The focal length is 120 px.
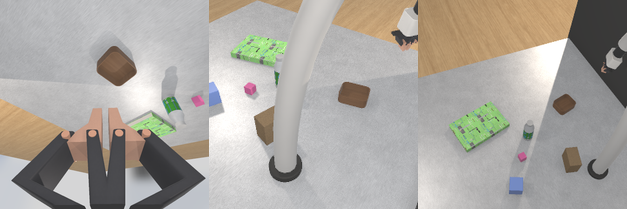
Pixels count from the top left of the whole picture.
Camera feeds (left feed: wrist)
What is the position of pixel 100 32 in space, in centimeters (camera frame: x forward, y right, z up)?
(28.7, -1.1, 17.8)

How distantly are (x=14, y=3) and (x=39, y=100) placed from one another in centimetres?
31.8

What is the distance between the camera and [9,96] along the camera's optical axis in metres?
0.46

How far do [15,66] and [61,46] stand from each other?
6.58 inches

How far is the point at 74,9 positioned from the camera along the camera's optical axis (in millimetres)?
251

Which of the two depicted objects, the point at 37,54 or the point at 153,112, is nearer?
the point at 37,54

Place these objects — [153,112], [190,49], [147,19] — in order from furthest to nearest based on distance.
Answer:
[153,112]
[190,49]
[147,19]

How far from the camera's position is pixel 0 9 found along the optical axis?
9.78 inches

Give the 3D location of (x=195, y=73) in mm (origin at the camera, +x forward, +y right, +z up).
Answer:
(385, 297, 101)

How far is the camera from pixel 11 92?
44.5cm

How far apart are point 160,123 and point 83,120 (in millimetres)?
385

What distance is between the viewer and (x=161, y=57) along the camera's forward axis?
340 millimetres

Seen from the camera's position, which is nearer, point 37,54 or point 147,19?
point 147,19

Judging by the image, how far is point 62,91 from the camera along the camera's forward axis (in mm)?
443

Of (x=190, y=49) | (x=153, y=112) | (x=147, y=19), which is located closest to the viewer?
(x=147, y=19)

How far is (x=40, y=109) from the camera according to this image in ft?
1.73

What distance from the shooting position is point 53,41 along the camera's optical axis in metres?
0.30

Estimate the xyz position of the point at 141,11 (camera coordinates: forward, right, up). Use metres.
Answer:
(0.256, 0.082, 0.205)

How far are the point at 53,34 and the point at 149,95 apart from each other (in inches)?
15.01

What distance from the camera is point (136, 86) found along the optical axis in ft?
1.40

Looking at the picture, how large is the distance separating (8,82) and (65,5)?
0.33 m

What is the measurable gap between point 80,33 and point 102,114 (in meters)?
0.36
